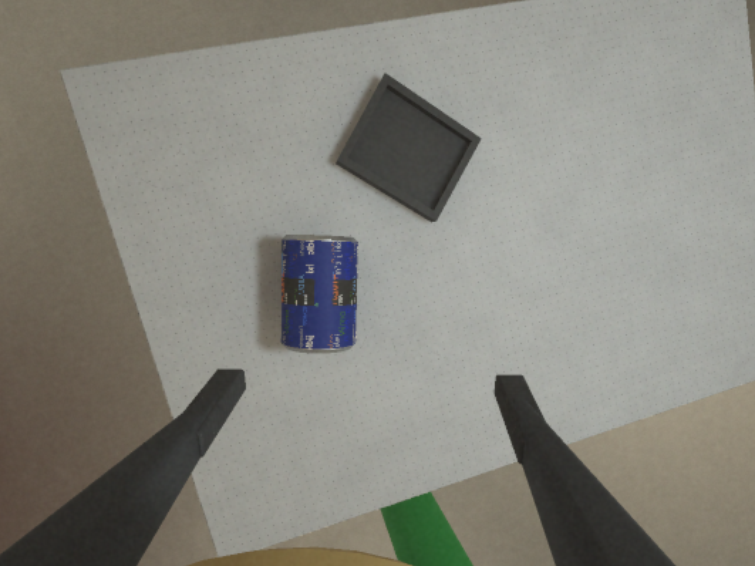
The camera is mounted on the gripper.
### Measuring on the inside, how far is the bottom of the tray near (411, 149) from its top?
roughly 1.1 centimetres

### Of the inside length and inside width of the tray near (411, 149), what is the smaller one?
roughly 8.4 centimetres

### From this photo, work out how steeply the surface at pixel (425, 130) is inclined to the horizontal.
roughly 0 degrees

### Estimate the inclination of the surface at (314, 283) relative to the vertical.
roughly 80 degrees

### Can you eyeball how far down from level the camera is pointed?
roughly 79 degrees

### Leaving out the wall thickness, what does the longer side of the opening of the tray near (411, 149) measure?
roughly 10.4 centimetres

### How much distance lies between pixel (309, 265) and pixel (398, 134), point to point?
roughly 17.8 centimetres

